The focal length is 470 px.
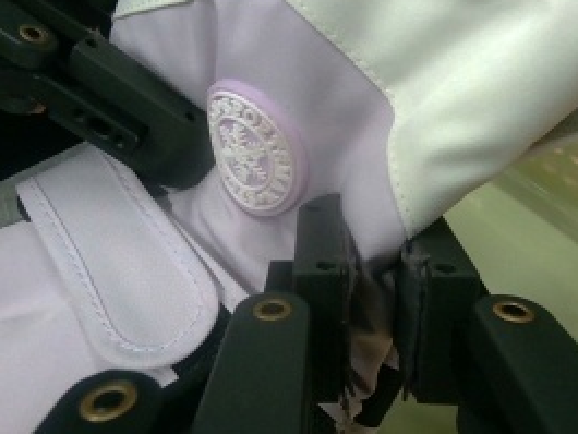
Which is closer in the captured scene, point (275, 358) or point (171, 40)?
point (275, 358)

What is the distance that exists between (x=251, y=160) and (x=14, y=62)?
62 millimetres

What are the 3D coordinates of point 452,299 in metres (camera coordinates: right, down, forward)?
(0.027, 0.014, 0.076)

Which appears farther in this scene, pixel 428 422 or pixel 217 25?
pixel 428 422

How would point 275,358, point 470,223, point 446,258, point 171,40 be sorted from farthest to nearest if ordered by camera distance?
point 470,223
point 171,40
point 446,258
point 275,358

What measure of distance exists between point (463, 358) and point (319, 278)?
27 mm

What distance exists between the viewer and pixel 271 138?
9.3 cm

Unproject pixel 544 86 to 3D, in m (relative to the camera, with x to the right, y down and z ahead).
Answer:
(0.040, -0.020, 0.071)

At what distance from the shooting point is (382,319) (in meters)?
0.097

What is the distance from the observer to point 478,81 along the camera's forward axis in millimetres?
75

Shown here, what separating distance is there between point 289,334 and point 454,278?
0.030 metres

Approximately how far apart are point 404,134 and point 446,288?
28 mm

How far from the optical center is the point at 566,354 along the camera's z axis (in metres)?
0.059

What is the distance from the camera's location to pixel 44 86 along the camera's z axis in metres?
0.112

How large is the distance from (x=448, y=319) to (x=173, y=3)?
0.264 ft

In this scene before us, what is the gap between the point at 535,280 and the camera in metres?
0.263

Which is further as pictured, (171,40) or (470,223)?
(470,223)

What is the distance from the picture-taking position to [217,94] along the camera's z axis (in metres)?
0.094

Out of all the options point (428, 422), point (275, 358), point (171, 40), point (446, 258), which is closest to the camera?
point (275, 358)

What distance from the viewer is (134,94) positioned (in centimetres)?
9.8

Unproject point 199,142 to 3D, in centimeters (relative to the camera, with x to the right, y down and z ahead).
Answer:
(-1.9, -1.6, 10.4)

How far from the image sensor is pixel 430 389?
0.080 meters
